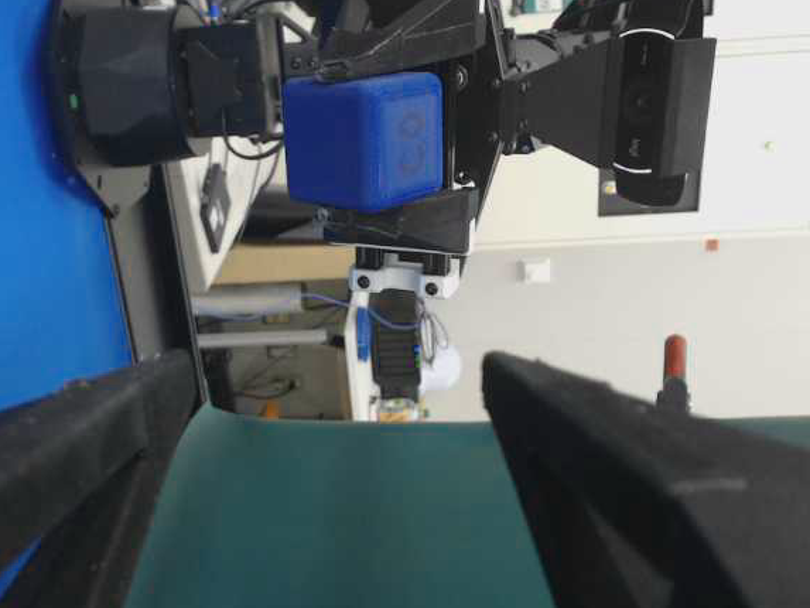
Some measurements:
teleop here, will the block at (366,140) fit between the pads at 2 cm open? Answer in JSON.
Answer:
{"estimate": false}
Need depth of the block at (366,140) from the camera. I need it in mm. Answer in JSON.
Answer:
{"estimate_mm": 283}
